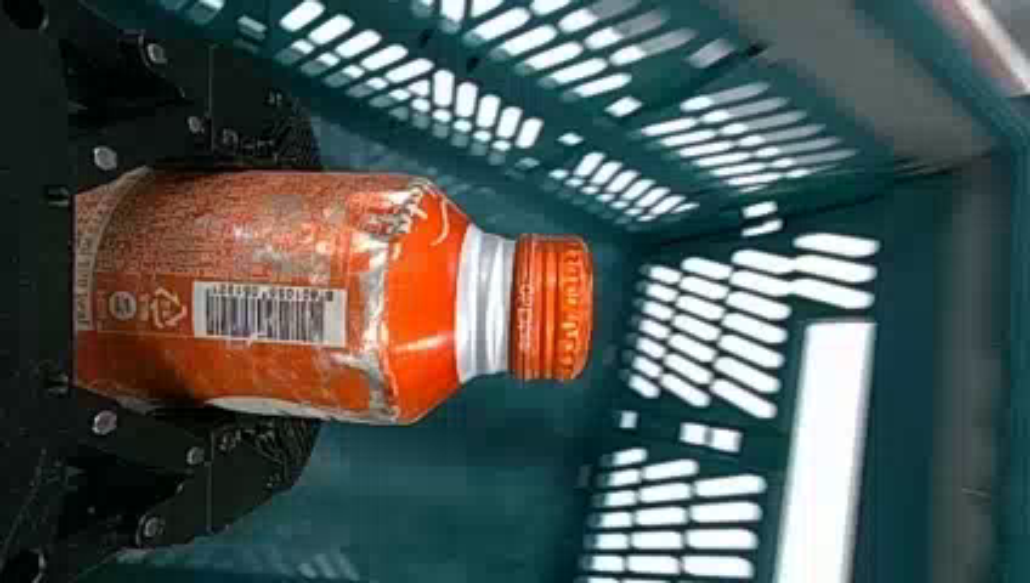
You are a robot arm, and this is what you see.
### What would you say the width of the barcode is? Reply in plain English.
Probably around 13 mm.

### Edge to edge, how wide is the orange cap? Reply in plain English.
About 20 mm across.

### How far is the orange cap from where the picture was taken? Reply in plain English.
Its depth is about 131 mm.

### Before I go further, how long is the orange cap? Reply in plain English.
It measures roughly 36 mm.

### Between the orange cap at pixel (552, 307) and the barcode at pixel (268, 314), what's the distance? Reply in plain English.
It's about 68 mm.

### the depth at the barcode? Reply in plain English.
Its depth is about 123 mm.

